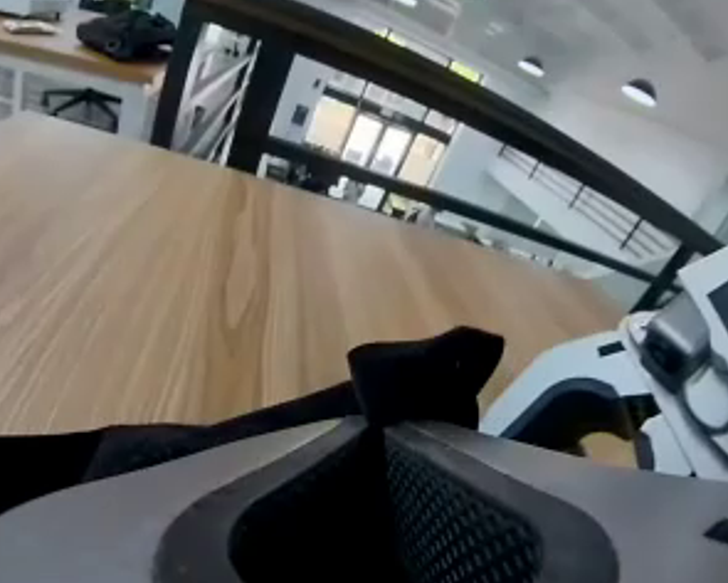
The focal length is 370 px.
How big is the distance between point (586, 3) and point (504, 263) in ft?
20.148

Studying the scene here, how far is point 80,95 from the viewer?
1879 millimetres

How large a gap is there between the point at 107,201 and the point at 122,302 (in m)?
0.151

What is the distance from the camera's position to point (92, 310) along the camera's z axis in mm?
244

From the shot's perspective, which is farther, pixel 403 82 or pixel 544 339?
pixel 403 82

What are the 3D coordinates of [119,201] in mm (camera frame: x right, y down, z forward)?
(-260, -89, 348)

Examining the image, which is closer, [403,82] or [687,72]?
[403,82]

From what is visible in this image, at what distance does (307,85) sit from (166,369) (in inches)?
282.91

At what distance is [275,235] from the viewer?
42.7cm

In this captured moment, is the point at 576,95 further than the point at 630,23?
Yes

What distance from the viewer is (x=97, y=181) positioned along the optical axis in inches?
13.98

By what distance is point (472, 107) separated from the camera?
24.21 inches

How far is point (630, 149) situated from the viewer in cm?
530.2

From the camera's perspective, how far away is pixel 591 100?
19.139 ft

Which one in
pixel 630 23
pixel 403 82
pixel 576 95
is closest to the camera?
pixel 403 82

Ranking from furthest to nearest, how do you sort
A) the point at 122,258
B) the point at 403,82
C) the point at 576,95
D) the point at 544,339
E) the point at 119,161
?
the point at 576,95 → the point at 403,82 → the point at 544,339 → the point at 119,161 → the point at 122,258

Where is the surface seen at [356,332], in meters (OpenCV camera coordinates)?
(-0.007, 0.039, 0.356)

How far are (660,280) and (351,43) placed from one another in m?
1.297

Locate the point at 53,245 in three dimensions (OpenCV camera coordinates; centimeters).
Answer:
(-26.5, -3.1, 26.4)

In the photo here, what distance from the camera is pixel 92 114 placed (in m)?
2.041

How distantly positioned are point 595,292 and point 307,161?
2.275ft

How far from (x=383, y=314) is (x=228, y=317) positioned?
162 mm

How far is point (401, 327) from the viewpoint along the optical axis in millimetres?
390
